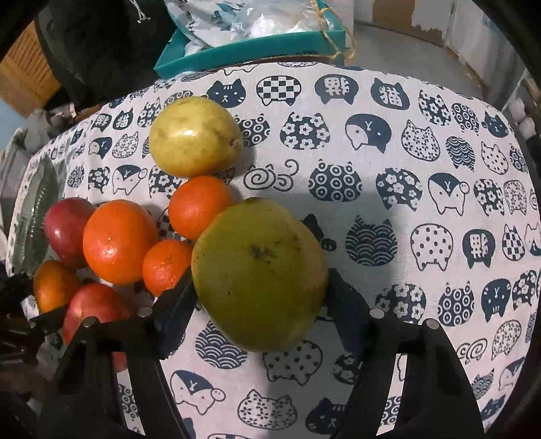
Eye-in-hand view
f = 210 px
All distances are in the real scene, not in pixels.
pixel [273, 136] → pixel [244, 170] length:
39mm
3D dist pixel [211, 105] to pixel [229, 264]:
105mm
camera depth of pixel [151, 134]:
124mm
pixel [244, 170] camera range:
164mm
